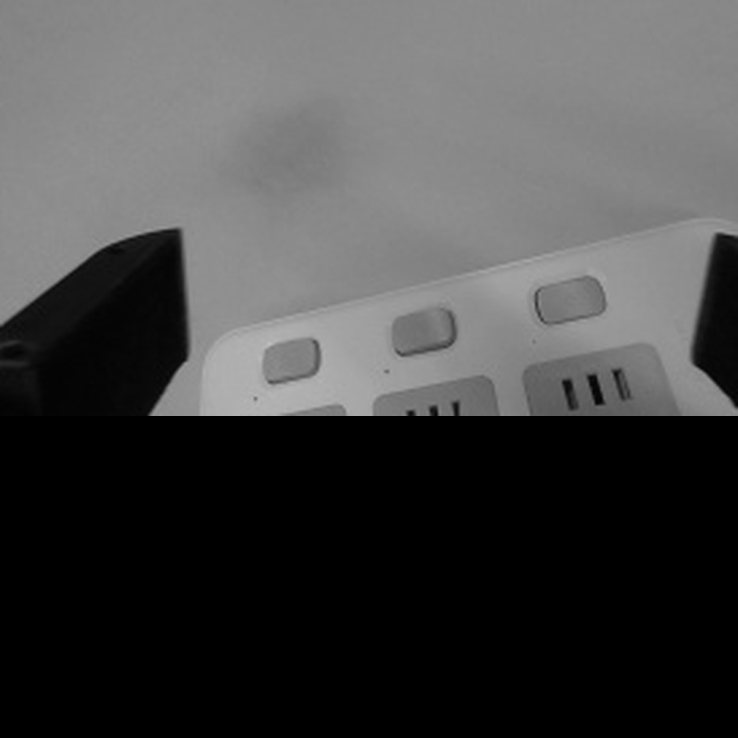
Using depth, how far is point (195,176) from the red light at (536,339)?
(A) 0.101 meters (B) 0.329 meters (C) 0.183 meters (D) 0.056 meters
C
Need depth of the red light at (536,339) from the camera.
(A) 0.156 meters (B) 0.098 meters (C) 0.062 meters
A
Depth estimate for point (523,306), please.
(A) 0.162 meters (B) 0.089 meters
A
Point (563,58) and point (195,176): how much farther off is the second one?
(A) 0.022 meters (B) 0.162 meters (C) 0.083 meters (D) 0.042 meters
D
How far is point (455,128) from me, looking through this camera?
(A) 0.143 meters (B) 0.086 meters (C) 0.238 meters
C
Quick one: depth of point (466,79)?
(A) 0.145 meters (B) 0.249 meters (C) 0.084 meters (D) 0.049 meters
B
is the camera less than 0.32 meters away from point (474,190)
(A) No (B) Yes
B
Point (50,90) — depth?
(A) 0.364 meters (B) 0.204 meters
A
